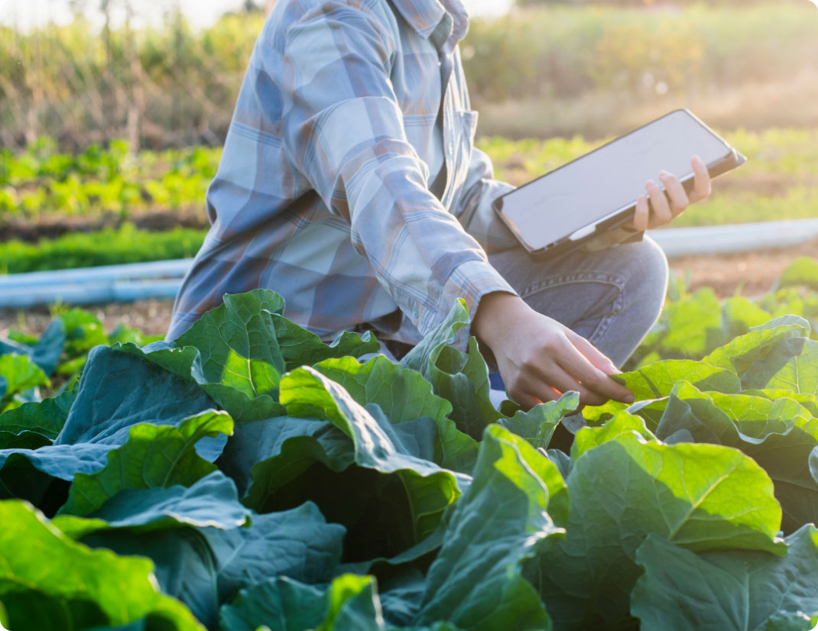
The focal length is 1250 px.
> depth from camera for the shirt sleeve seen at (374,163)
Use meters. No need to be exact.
The shirt sleeve seen at (374,163) has a depth from the camera of 1.69 meters.
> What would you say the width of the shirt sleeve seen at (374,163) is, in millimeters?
From the image, the width of the shirt sleeve seen at (374,163) is estimated at 144 millimeters.
